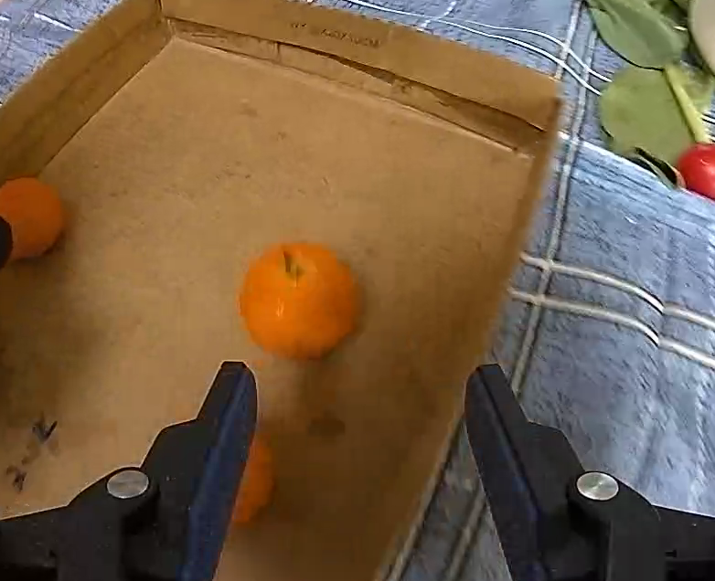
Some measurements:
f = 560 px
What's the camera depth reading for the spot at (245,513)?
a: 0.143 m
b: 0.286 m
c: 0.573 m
a
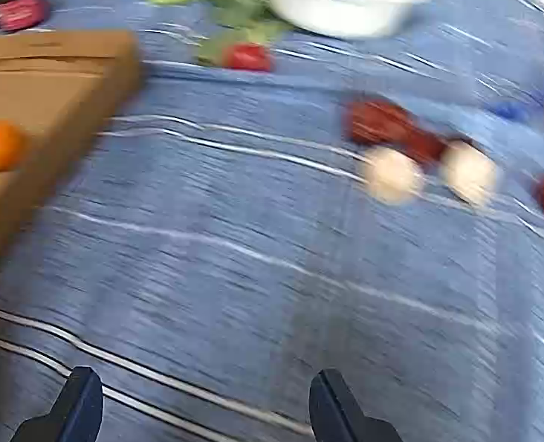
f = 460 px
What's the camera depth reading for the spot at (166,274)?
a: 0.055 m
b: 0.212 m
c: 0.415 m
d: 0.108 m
b
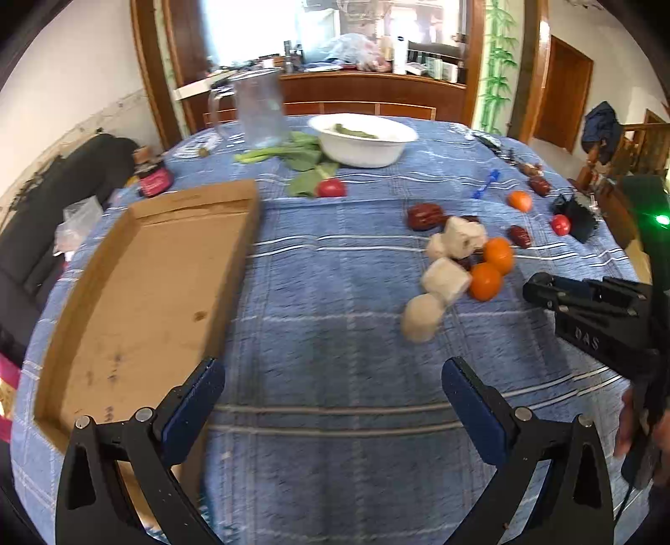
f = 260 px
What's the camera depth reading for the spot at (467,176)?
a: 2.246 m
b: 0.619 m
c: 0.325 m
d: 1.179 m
c
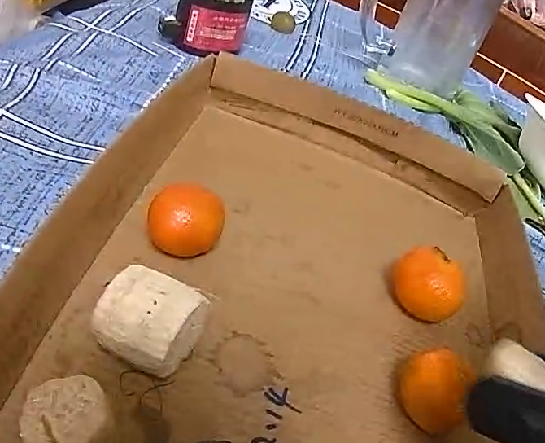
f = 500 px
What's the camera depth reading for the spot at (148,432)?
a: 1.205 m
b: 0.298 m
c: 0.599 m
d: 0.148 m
d
